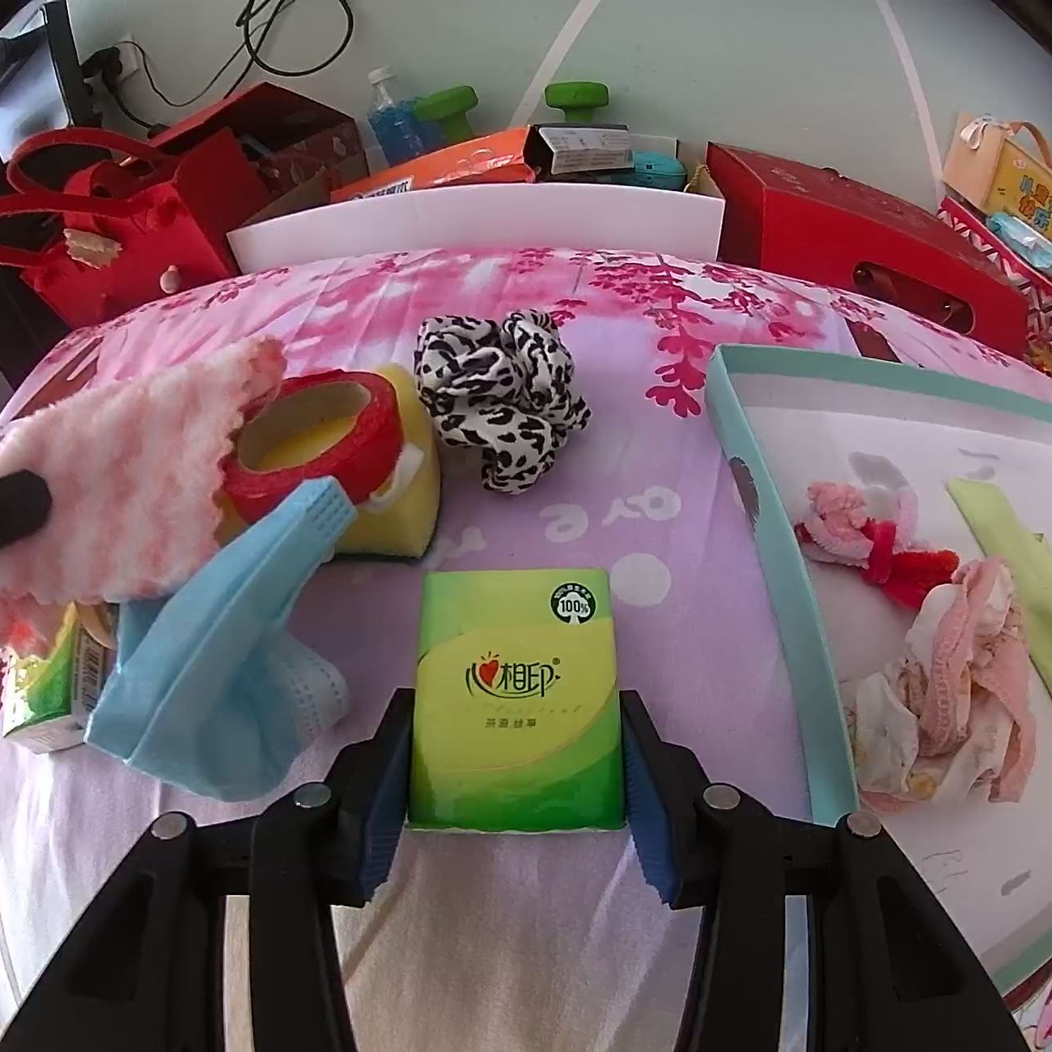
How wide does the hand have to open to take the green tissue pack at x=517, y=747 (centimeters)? 4.5cm
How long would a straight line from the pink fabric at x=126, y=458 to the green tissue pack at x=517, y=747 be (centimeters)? 12.4cm
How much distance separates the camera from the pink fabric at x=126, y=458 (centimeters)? 10.2cm
